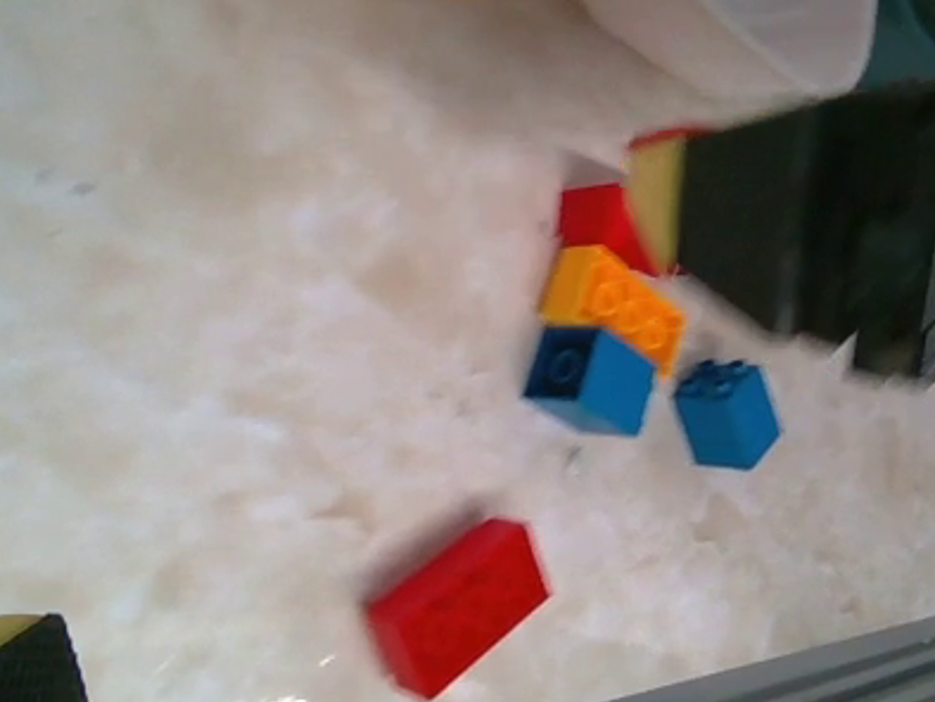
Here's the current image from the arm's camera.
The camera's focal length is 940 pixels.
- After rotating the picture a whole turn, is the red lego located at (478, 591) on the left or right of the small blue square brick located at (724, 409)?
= left
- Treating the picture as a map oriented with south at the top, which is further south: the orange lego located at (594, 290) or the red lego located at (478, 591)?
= the orange lego
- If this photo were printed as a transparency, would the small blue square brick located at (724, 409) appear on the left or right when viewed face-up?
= right
